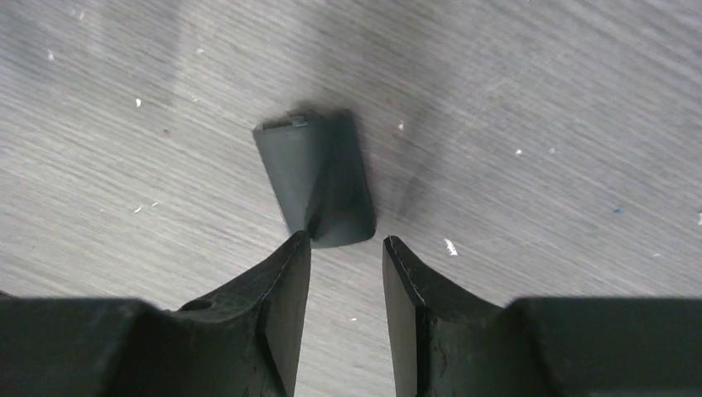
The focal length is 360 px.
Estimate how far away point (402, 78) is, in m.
0.124
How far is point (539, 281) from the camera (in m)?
0.164
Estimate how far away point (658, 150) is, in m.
0.126
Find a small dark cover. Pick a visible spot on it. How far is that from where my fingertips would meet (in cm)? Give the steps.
Where the fingertips would meet: pixel (345, 240), depth ≈ 14.9 cm
Small dark cover: pixel (317, 178), depth ≈ 14.0 cm
Forward = object depth − fingertip depth = 14.0 − 14.9 = -0.9 cm
Right of the fingertips ≈ -1.1 cm
Down from the fingertips ≈ -2.5 cm
Straight-line distance = √(forward² + right² + down²) = √((-0.9)² + (-1.1)² + (-2.5)²) = 2.9 cm
